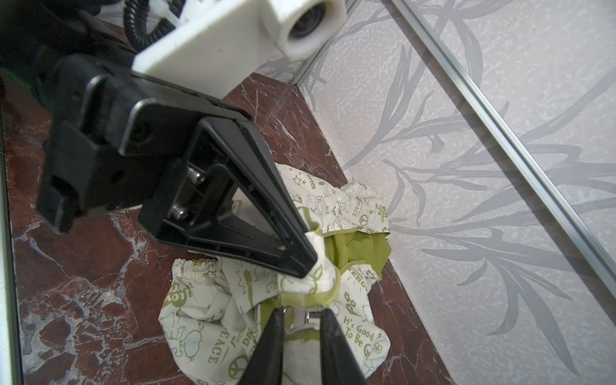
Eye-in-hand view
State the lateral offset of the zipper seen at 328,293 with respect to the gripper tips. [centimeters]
1.6 cm to the right
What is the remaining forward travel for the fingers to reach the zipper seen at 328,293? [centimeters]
1.9 cm
